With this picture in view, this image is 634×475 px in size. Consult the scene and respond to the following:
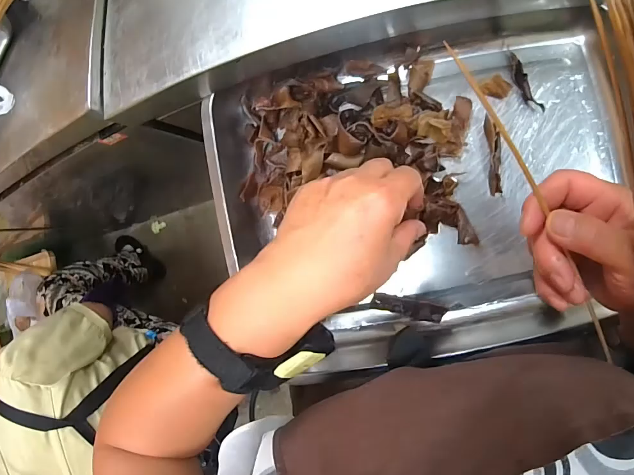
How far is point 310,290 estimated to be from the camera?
225mm

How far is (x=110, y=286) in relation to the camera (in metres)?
0.980

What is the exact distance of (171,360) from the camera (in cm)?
23.4

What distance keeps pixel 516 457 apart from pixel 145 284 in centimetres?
115.3

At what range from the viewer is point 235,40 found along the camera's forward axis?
0.274 metres

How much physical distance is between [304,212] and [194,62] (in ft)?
0.525

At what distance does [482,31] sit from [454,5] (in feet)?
0.121

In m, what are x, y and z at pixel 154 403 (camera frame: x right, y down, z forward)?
(-0.112, 0.110, 0.230)

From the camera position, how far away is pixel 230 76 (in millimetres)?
342

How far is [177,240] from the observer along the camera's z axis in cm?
120.7

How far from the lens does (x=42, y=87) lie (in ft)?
1.067

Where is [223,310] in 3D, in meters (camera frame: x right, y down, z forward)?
(-0.058, 0.044, 0.234)

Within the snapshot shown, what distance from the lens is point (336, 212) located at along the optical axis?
9.19 inches

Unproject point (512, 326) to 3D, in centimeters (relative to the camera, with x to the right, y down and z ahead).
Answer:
(17.1, 8.2, 31.5)

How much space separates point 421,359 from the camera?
26.0 centimetres

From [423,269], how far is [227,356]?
443mm
